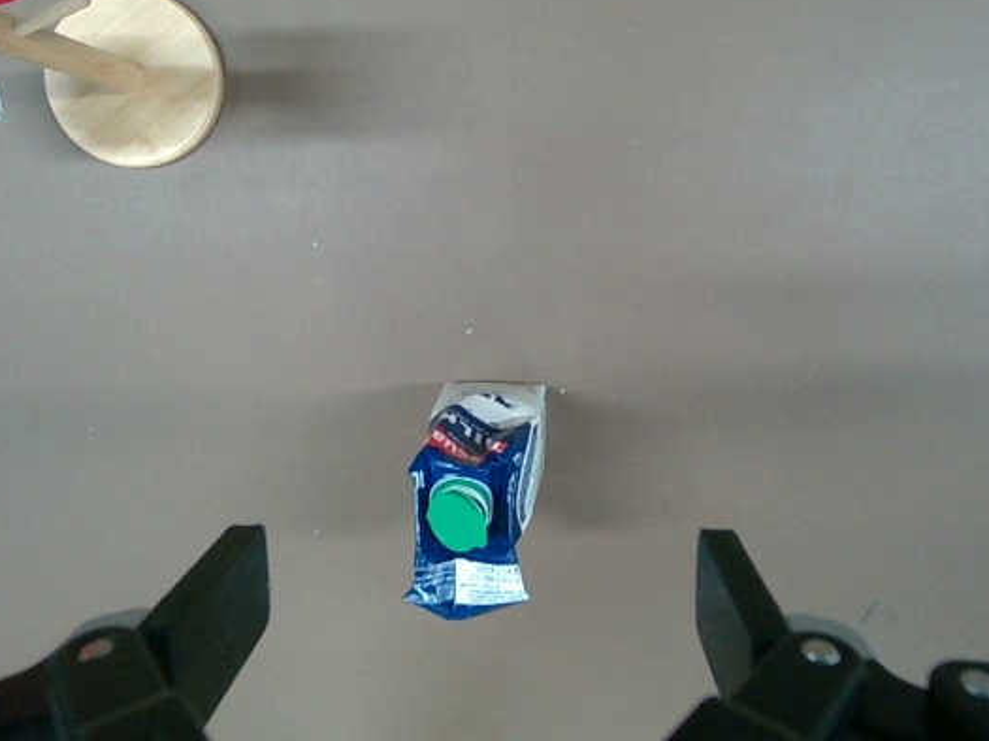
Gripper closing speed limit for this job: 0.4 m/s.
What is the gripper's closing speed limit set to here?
0.4 m/s
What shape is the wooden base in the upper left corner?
Round, like a disc
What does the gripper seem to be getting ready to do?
Pick up the carton
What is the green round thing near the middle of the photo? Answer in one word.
Cap
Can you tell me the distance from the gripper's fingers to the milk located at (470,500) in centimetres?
roughly 19.8 cm
